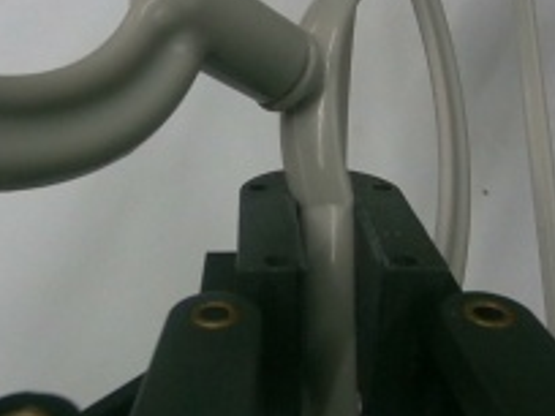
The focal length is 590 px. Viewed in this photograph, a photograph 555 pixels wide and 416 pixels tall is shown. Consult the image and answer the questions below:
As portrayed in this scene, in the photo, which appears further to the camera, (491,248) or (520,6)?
(520,6)

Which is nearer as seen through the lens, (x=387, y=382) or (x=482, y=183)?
(x=387, y=382)

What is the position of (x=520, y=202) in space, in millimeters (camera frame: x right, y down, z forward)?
(102, -2, 250)

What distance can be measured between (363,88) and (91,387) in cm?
17.8

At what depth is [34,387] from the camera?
0.23m

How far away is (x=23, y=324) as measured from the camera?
240 millimetres

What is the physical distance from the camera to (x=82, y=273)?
249 millimetres

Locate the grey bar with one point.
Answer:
(325, 303)

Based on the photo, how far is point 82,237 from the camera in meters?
0.26

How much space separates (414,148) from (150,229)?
4.81 inches

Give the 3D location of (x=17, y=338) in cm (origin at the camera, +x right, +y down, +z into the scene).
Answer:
(-10.5, 5.2, 23.7)

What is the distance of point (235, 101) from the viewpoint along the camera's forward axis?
0.935 ft

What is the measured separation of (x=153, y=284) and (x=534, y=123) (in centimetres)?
17.9

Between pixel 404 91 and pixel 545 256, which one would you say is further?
pixel 404 91

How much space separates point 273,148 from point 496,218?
0.10 metres

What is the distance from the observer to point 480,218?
24.8 cm

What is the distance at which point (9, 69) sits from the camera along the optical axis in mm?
307

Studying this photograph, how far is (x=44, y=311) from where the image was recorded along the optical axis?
0.24 meters
